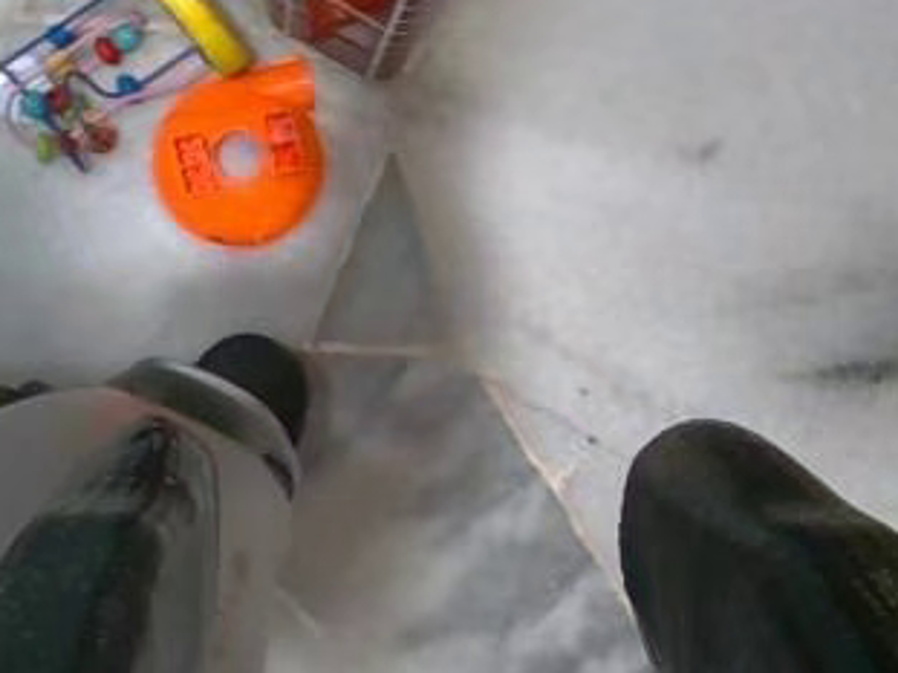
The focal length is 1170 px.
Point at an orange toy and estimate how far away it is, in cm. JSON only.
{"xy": [241, 163], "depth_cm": 61.1}
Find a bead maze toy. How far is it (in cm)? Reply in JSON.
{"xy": [151, 33], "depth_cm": 62.0}
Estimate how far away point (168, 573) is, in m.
0.078
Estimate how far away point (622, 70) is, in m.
0.631
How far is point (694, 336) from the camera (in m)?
0.644
